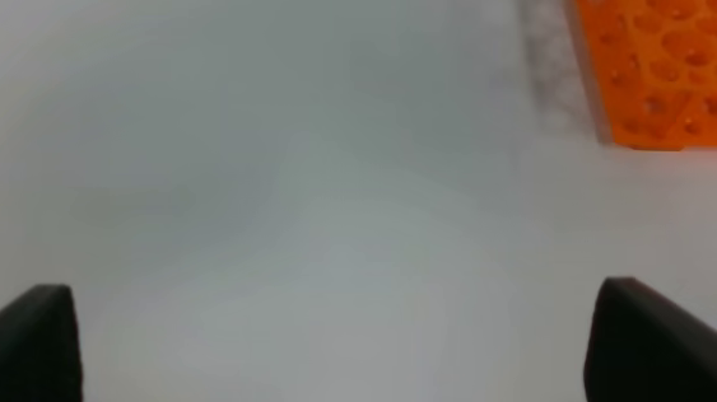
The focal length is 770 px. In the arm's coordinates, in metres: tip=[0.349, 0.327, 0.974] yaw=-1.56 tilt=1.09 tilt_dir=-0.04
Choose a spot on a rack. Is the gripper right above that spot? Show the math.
Rack: at (652, 54)
Spot straight below the gripper: below the picture
Gap right in the picture: about 0.215 m
Gap up in the picture: about 0.276 m
Picture right, in the arm's axes = (cos(yaw), sin(yaw)) = (cos(-1.56), sin(-1.56)) = (0.011, -1.000)
Picture up, in the arm's axes = (-sin(yaw), cos(yaw)) = (1.000, 0.011)
Move = gap right * picture right + gap up * picture up = 0.215 * (0.011, -1.000) + 0.276 * (1.000, 0.011) = (0.278, -0.212) m
Goal = tip + move = (0.349, 0.327) + (0.278, -0.212) = (0.627, 0.115) m
Length of the move = sqrt(0.278^2 + (-0.212)^2) = 0.350 m
Lined up (within 0.02 m)? 0.350 >= 0.02, so no
